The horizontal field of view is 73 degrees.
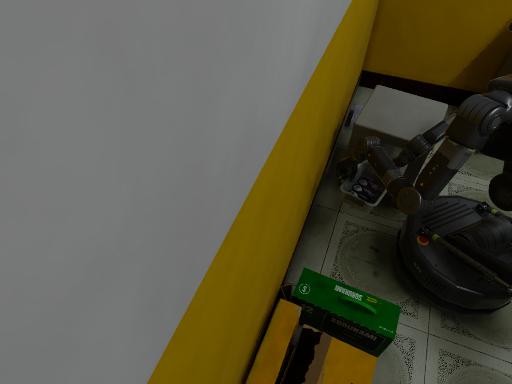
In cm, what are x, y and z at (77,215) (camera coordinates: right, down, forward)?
(-10.9, 1.4, 21.2)

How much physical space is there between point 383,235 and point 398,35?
4.607 ft

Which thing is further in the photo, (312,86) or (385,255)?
(385,255)

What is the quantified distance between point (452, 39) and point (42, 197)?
2645mm

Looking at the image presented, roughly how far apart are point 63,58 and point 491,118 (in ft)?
3.637

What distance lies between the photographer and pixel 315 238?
5.891 feet

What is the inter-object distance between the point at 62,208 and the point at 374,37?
2.611 m

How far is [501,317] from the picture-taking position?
5.018 feet

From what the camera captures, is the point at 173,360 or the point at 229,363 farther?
the point at 229,363

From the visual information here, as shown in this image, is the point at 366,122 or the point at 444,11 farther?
the point at 444,11

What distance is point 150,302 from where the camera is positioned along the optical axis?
34.2 centimetres

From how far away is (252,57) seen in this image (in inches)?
16.29

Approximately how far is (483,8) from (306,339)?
2.124 metres

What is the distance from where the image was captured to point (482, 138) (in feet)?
3.351

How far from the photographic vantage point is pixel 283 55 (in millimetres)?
535

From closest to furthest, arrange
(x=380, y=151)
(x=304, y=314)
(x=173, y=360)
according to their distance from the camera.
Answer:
(x=173, y=360) → (x=380, y=151) → (x=304, y=314)

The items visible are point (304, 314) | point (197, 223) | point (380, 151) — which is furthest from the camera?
point (304, 314)

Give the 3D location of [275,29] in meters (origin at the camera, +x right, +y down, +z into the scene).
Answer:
(0.026, -0.216, 0.464)

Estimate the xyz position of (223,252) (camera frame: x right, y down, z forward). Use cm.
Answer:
(-4.9, 9.2, 53.0)

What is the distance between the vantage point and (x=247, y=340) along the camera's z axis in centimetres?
102.7

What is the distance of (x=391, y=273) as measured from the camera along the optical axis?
1.667 meters

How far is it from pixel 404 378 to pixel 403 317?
0.249m

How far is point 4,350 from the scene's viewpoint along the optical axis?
0.189 meters
